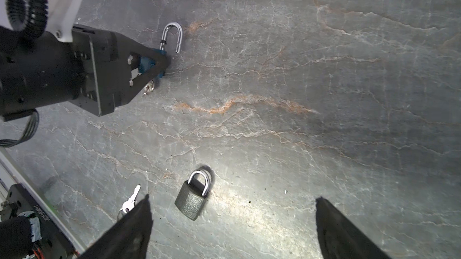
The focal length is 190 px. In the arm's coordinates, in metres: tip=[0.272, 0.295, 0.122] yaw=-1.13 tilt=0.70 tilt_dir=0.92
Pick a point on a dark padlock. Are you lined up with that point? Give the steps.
Dark padlock: at (190, 200)
Where the gripper would land if lowered vertically: (269, 169)
Gap right in the picture ≈ -0.089 m
Gap up in the picture ≈ -0.036 m
Picture right, in the arm's axes = (cos(yaw), sin(yaw)) = (cos(-1.13), sin(-1.13)) = (0.427, -0.904)
Picture up, in the arm's axes = (-sin(yaw), cos(yaw)) = (0.904, 0.427)
Move = gap right * picture right + gap up * picture up = -0.089 * (0.427, -0.904) + (-0.036) * (0.904, 0.427) = (-0.071, 0.065) m
Target = tip + move = (0.272, 0.295) + (-0.071, 0.065) = (0.201, 0.360) m
Distance to move = sqrt((-0.071)^2 + 0.065^2) = 0.096 m
Lined up (within 0.02 m)? 0.096 >= 0.02, so no
